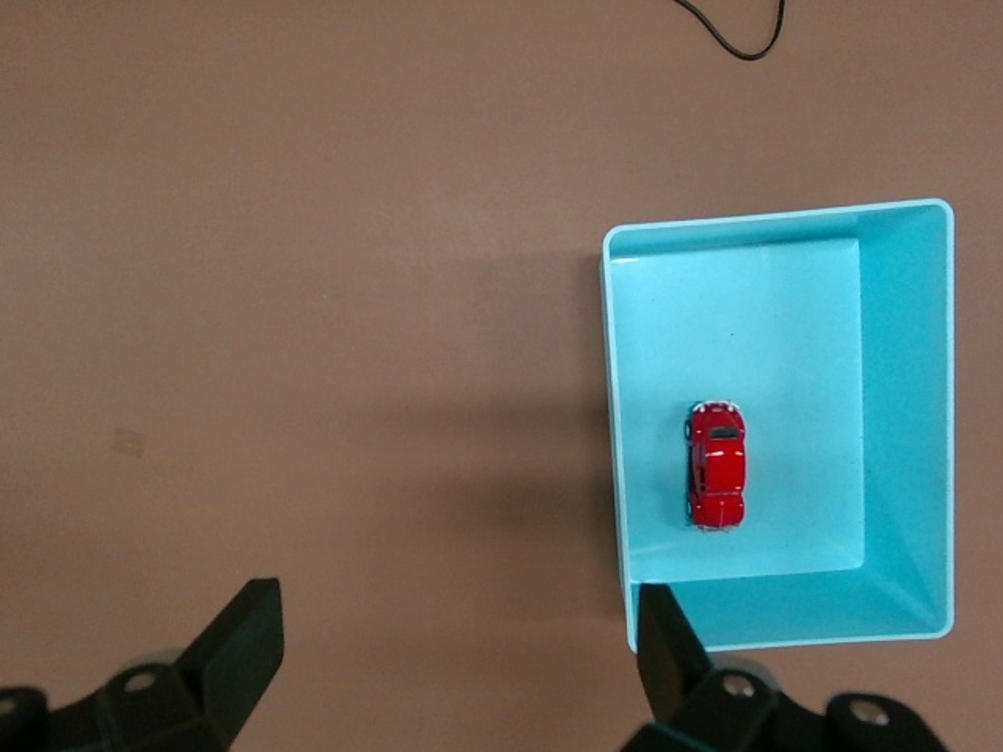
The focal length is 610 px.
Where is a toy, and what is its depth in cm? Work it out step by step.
Position in the image: (715, 426)
Edges: (715, 401), (715, 528)
Span in pixels = 528 - 401 = 127 px
Real span ≈ 10.8 cm
Distance = focal length · real span / span in pixels = 610 · 10.8 / 127 = 51.9 cm
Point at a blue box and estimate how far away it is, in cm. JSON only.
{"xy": [803, 317], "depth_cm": 52.4}
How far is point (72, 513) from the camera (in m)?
0.561
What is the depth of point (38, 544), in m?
0.565
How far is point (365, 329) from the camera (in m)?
0.536
